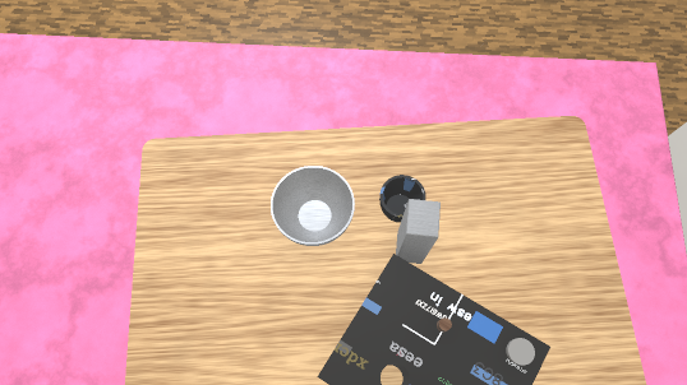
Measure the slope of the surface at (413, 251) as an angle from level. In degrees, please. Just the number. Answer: 90
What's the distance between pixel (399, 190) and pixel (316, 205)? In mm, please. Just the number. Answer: 110
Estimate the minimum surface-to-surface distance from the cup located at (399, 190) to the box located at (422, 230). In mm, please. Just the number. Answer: 5
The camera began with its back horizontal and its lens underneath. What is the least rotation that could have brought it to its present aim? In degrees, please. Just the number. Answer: 22
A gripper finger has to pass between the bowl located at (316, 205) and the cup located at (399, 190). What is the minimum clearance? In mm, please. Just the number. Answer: 31
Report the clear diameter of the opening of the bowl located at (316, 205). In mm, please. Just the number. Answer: 97
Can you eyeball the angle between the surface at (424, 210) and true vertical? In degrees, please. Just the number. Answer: 90
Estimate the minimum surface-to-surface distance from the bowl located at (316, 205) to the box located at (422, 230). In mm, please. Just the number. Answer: 58
